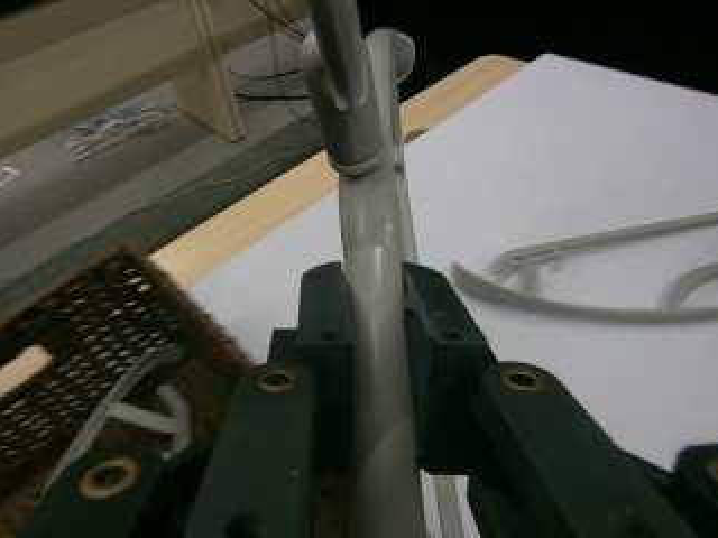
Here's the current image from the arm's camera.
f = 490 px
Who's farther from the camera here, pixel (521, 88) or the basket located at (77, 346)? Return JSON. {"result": "pixel (521, 88)"}
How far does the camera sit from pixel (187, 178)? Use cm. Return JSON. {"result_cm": 171.0}
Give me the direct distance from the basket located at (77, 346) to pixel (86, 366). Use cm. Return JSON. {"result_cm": 2.1}
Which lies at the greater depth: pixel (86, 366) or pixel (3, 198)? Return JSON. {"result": "pixel (3, 198)"}
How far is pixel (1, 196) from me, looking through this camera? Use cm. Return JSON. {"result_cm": 175.7}
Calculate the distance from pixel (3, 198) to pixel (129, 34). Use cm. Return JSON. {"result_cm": 86.1}
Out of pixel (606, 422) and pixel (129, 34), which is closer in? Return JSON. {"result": "pixel (606, 422)"}
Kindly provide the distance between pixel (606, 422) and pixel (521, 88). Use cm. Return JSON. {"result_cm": 46.0}
